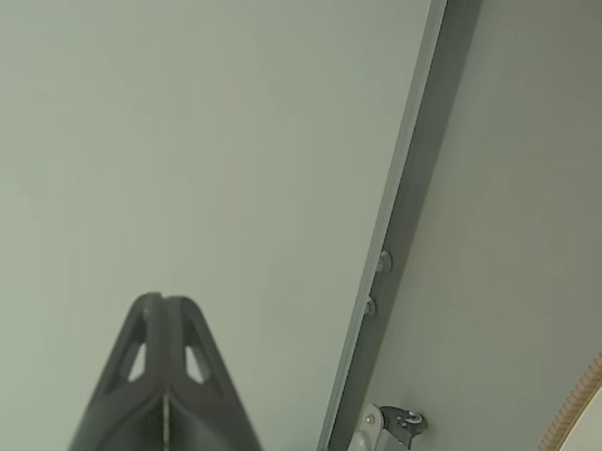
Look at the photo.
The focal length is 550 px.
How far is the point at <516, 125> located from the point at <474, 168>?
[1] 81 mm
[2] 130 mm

1

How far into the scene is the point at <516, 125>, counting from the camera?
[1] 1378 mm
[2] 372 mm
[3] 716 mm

3

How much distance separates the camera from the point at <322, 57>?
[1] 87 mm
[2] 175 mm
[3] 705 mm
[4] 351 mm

3

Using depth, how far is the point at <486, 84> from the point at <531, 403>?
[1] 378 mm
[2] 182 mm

1

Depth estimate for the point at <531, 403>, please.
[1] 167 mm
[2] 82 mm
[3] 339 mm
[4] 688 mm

4

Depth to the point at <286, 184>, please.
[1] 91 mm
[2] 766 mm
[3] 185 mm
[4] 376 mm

2

